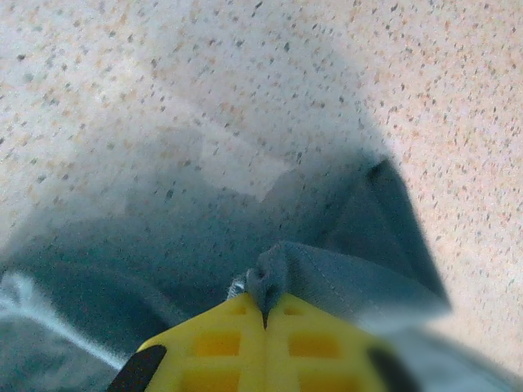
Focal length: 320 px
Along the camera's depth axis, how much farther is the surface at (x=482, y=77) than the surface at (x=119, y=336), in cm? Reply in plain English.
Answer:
The range offset of the surface at (x=482, y=77) beyond the surface at (x=119, y=336) is 5.4 centimeters.
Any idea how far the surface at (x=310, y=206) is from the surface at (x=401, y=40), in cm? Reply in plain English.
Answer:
In the real scene, the surface at (x=310, y=206) and the surface at (x=401, y=40) are separated by 11.8 centimeters, point to point.
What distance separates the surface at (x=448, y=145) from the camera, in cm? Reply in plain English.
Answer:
Along the camera's viewing axis, the surface at (x=448, y=145) is 21.6 centimeters out.
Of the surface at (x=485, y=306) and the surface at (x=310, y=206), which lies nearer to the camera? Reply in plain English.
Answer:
In the depth comparison of the surface at (x=485, y=306) and the surface at (x=310, y=206), the closer one is the surface at (x=310, y=206).
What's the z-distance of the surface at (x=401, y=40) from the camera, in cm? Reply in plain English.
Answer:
In this image, the depth of the surface at (x=401, y=40) is roughly 19.7 centimeters.
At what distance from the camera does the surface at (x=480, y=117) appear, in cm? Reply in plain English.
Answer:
In this image, the depth of the surface at (x=480, y=117) is roughly 22.0 centimeters.
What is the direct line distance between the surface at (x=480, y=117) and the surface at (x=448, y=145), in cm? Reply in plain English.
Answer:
As the crow flies, the surface at (x=480, y=117) to the surface at (x=448, y=145) is 3.3 centimeters.
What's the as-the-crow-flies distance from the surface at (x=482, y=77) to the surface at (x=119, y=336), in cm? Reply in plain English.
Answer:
The real-world distance between the surface at (x=482, y=77) and the surface at (x=119, y=336) is approximately 27.7 centimeters.
